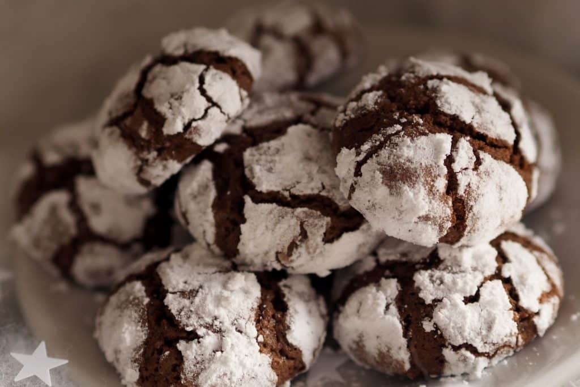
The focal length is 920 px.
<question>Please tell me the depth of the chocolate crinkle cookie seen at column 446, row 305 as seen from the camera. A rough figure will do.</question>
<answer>19 centimetres</answer>
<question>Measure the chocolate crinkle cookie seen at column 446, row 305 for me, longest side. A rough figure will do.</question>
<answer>5 centimetres</answer>
